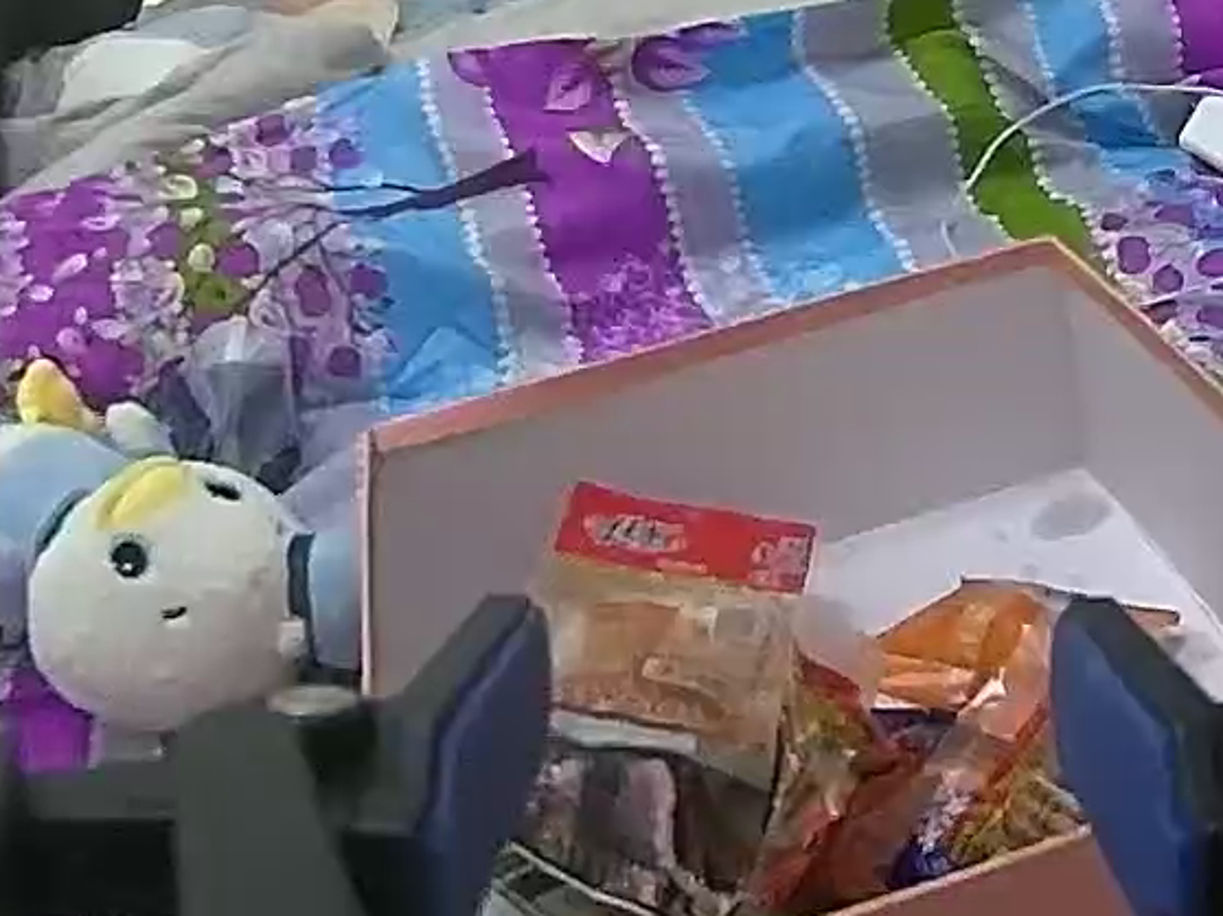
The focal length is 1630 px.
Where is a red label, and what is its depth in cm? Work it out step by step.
Pixel: (608, 527)
Edge pixels: (561, 519), (809, 564)
Apparent size = √((809 − 561)² + (564 − 519)²) = 252 px
Actual size ≈ 10.5 cm
Distance = focal length × actual size ÷ apparent size = 1630 × 10.5 ÷ 252 = 67.9 cm
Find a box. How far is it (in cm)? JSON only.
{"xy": [985, 417], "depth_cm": 73.2}
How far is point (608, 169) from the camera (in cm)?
97.6
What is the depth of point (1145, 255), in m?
0.908
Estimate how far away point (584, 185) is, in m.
0.969
